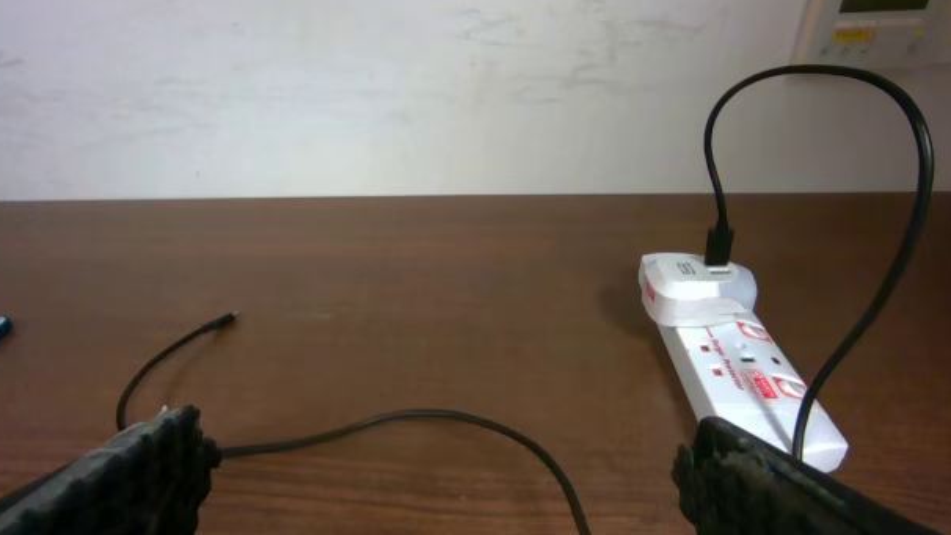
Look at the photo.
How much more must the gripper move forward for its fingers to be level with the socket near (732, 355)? around 19.7 centimetres
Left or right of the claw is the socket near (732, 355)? right
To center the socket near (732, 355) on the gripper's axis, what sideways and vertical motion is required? 17.9 centimetres right / 12.4 centimetres down
